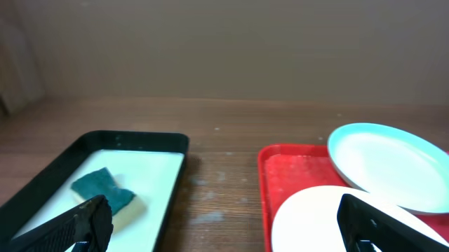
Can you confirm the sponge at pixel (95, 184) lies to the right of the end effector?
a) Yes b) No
b
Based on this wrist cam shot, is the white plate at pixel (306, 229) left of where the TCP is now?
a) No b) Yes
a
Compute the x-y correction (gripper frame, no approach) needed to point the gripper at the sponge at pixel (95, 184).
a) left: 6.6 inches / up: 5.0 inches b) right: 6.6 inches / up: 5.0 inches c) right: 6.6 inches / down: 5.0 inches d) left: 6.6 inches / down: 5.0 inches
d
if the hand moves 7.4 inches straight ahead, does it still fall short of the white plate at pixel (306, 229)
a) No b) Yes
a
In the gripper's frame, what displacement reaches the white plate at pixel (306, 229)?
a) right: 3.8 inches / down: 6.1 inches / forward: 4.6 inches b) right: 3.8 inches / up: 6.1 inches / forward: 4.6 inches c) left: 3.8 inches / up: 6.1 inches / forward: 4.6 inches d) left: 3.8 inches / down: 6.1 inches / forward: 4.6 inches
a
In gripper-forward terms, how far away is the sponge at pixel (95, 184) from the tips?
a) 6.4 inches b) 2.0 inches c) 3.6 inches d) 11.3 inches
a
